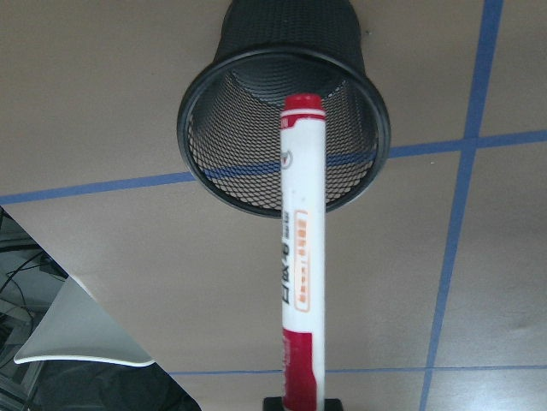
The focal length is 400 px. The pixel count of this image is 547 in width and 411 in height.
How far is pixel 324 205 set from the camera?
0.12 meters

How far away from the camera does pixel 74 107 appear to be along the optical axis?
28.3 cm

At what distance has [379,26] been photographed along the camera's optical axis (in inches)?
9.00

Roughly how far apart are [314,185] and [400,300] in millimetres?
359

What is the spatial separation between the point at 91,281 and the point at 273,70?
33.2 cm

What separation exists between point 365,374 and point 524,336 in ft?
0.72

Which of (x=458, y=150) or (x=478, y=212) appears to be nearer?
(x=458, y=150)

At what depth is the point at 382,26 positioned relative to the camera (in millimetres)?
228

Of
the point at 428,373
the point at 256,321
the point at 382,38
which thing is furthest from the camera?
the point at 428,373

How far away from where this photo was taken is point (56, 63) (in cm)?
26.0

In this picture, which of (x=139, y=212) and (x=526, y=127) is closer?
(x=526, y=127)

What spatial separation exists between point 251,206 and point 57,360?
3.186ft

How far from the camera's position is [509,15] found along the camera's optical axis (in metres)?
0.22

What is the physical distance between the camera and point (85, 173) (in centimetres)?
32.8

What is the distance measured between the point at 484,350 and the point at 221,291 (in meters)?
0.34

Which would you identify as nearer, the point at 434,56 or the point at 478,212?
the point at 434,56

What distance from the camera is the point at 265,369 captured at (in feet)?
1.96

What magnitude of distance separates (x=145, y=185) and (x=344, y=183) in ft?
0.65

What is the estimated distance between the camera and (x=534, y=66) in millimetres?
238

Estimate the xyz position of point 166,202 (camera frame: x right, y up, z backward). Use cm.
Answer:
(-9.4, 0.4, -34.8)

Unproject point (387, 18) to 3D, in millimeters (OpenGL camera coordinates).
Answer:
(65, 107, -225)

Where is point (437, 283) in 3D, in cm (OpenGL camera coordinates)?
(16.8, -7.9, -40.8)

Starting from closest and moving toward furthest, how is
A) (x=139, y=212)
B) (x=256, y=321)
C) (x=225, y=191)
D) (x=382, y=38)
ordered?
(x=225, y=191) < (x=382, y=38) < (x=139, y=212) < (x=256, y=321)
